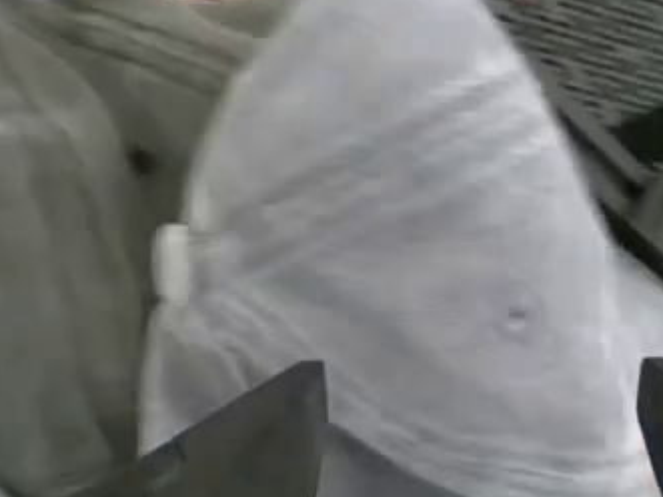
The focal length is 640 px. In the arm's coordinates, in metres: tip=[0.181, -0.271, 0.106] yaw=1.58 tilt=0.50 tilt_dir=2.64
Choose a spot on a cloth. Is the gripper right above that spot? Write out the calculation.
Cloth: at (387, 247)
Spot straight below the gripper: (429, 369)
Error right in the image ≈ -0.010 m
Error up in the image ≈ 0.026 m
Image right, in the arm's axes = (cos(yaw), sin(yaw)) = (cos(1.58), sin(1.58)) = (-0.009, 1.000)
Image up, in the arm's axes = (-sin(yaw), cos(yaw)) = (-1.000, -0.009)
Move = error right × image right + error up × image up = -0.010 × (-0.009, 1.000) + 0.026 × (-1.000, -0.009) = (-0.026, -0.010) m
Target = tip + move = (0.181, -0.271) + (-0.026, -0.010) = (0.155, -0.281) m
Length of the move = √((-0.026)² + (-0.010)²) = 0.028 m
Lined up (within 0.02 m)? 0.028 ≥ 0.02, so no
